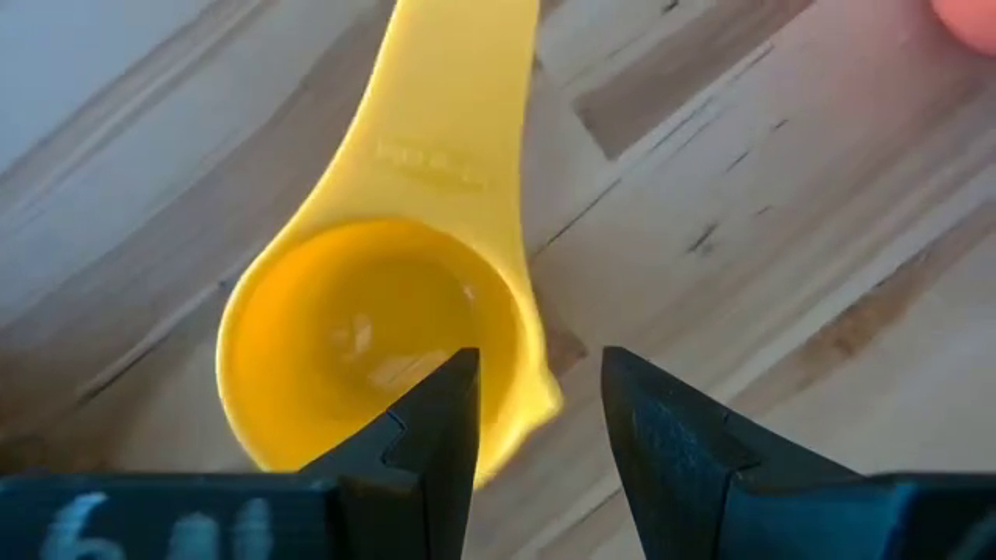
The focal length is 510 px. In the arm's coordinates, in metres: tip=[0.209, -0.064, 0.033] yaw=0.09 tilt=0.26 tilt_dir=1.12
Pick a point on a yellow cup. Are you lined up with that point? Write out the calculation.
Yellow cup: at (385, 285)
Going straight down, the gripper lands at: (538, 359)
Error right in the picture ≈ -0.039 m
Error up in the picture ≈ 0.015 m
Picture right, in the arm's axes = (cos(yaw), sin(yaw)) = (cos(0.09), sin(0.09)) = (0.996, 0.090)
Picture up, in the arm's axes = (-sin(yaw), cos(yaw)) = (-0.090, 0.996)
Move = error right × picture right + error up × picture up = -0.039 × (0.996, 0.090) + 0.015 × (-0.090, 0.996) = (-0.040, 0.011) m
New position = tip + move = (0.209, -0.064) + (-0.040, 0.011) = (0.169, -0.053) m
Length of the move = √((-0.040)² + 0.011²) = 0.041 m
Lined up (within 0.02 m)? 0.041 ≥ 0.02, so no
